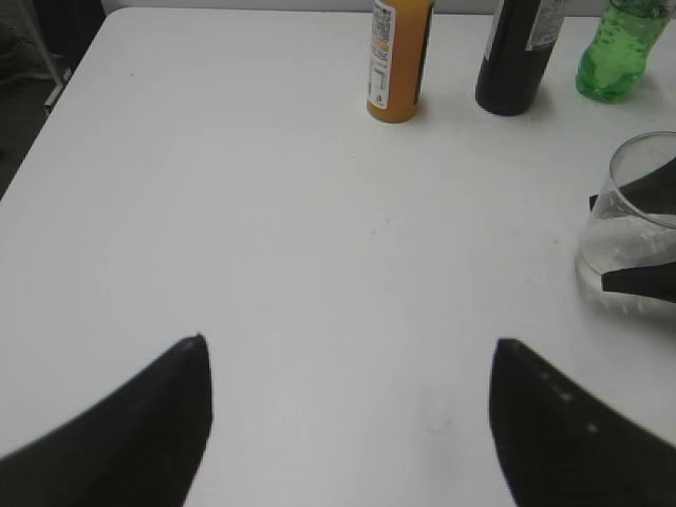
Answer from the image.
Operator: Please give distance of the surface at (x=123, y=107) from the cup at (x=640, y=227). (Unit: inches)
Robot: Measured point to point, the surface at (x=123, y=107) and the cup at (x=640, y=227) are 17 inches apart.
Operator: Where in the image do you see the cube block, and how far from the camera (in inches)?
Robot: I can't find the cube block in this picture.
